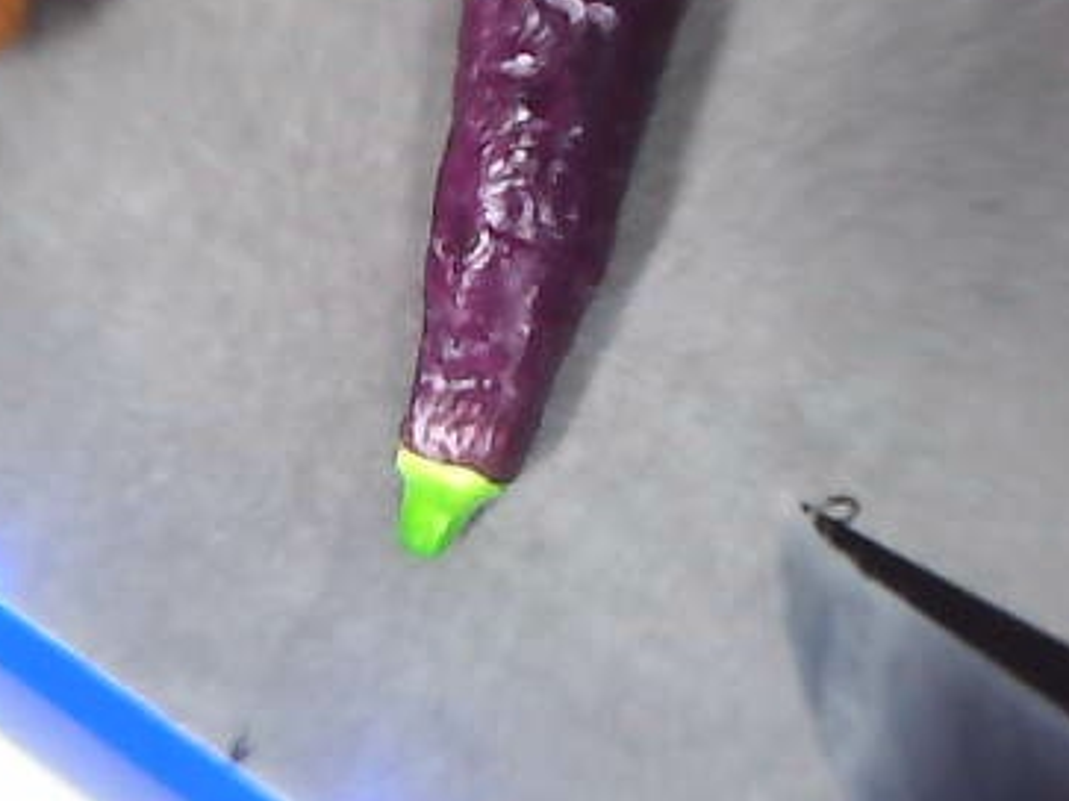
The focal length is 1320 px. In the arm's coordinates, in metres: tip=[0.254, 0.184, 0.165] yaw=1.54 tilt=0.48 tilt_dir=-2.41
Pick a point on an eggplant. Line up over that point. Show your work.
Eggplant: at (558, 78)
Spot straight below the gripper: (603, 384)
Offset right in the image: about -0.003 m
Offset up in the image: about 0.061 m
Image right, in the arm's axes = (cos(yaw), sin(yaw)) = (cos(1.54), sin(1.54)) = (0.031, 1.000)
Image up, in the arm's axes = (-sin(yaw), cos(yaw)) = (-1.000, 0.031)
Move = offset right * image right + offset up * image up = -0.003 * (0.031, 1.000) + 0.061 * (-1.000, 0.031) = (-0.061, -0.001) m
New position = tip + move = (0.254, 0.184) + (-0.061, -0.001) = (0.193, 0.183) m
Distance to move = sqrt((-0.061)^2 + (-0.001)^2) = 0.061 m
Lined up before moving (within 0.02 m)? 0.061 >= 0.02, so no
